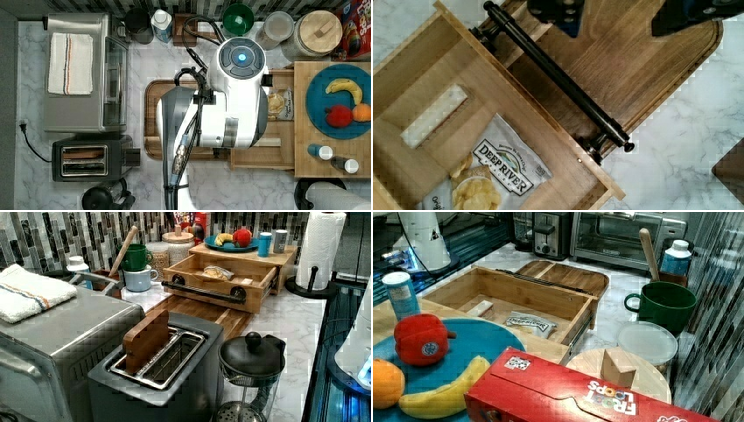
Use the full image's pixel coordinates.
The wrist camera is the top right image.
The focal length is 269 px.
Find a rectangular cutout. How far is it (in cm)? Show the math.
Pixel: (434, 115)
Edge pixels: (405, 143), (463, 87)
Apparent span = sqrt((463 - 405)^2 + (143 - 87)^2) = 81 px
Real span ≈ 11.5 cm
Depth = focal length * real span / apparent span = 269 * 11.5 / 81 = 38.2 cm
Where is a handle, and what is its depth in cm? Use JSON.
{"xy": [557, 76], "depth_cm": 38.5}
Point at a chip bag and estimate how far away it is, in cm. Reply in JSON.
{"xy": [491, 174], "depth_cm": 39.3}
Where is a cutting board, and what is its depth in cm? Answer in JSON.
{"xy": [636, 66], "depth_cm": 45.0}
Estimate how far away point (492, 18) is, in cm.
40.2
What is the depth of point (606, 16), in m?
0.464
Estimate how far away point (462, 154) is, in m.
0.432
